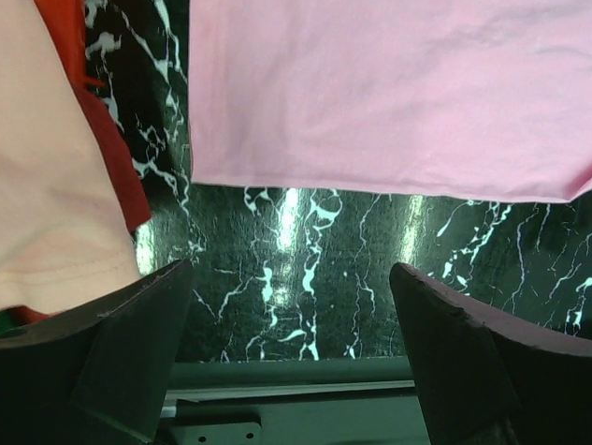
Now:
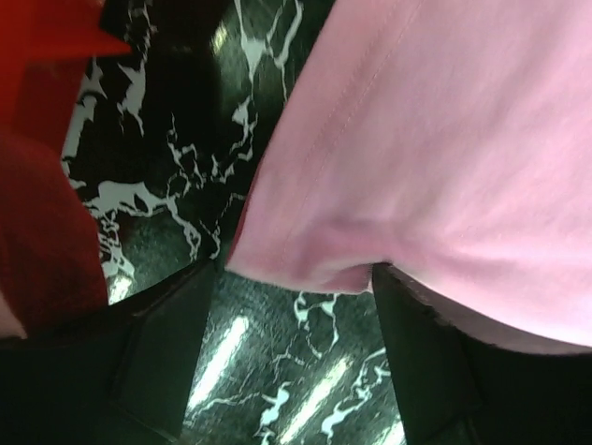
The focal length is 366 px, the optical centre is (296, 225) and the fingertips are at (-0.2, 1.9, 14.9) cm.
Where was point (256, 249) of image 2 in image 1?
[205, 165]
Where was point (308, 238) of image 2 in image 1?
[231, 151]
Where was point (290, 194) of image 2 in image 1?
[210, 129]
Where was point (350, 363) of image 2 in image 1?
[296, 229]
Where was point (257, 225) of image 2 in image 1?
[200, 154]
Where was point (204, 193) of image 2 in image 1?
[167, 151]
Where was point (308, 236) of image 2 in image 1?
[231, 150]
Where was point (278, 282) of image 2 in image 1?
[227, 182]
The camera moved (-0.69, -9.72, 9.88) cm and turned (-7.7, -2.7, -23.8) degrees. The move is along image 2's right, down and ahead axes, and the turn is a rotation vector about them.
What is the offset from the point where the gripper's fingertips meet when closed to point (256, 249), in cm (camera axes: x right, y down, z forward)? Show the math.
In image 1: (205, 165)
Lens distortion: small
Corrected for the turn = (205, 165) rotated by (7.7, 2.7, 23.8) degrees = (263, 86)
Disparity in y = 86 - 249 = -163 px
Pixels from centre = 86 - 225 = -139 px
Depth = (focal length * move down - pixels from centre * move ahead) / disparity = (366 * (-9.72) - (-139) * 9.88) / (-163) = (-3557.52 - (-1373.32)) / (-163) = -2184.2 / (-163) = 13.4 cm
Right of the camera = (x - centre x) * depth / focal length = (256 - 296) * 13.4 / 366 = -1.5 cm
Down from the camera = (y - centre y) * depth / focal length = (249 - 225) * 13.4 / 366 = 0.9 cm
From the fingertips = (right, down, depth) - fingertips = (-1.5, 0.9, 13.4) - (-0.2, 1.9, 14.9) = (-1.3, -1.0, -1.5) cm
Is that point where the fingertips would close? no
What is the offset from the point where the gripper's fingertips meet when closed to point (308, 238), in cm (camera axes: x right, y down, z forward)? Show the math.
In image 1: (231, 151)
Lens distortion: small
Corrected for the turn = (231, 151) rotated by (7.7, 2.7, 23.8) degrees = (293, 83)
Disparity in y = 83 - 238 = -155 px
Pixels from centre = 83 - 225 = -142 px
Depth = (focal length * move down - pixels from centre * move ahead) / disparity = (366 * (-9.72) - (-142) * 9.88) / (-155) = (-3557.52 - (-1402.96)) / (-155) = -2154.56 / (-155) = 13.9 cm
Right of the camera = (x - centre x) * depth / focal length = (308 - 296) * 13.9 / 366 = 0.5 cm
Down from the camera = (y - centre y) * depth / focal length = (238 - 225) * 13.9 / 366 = 0.5 cm
From the fingertips = (right, down, depth) - fingertips = (0.5, 0.5, 13.9) - (-0.2, 1.9, 14.9) = (0.7, -1.4, -1.0) cm
Is that point where the fingertips would close? maybe
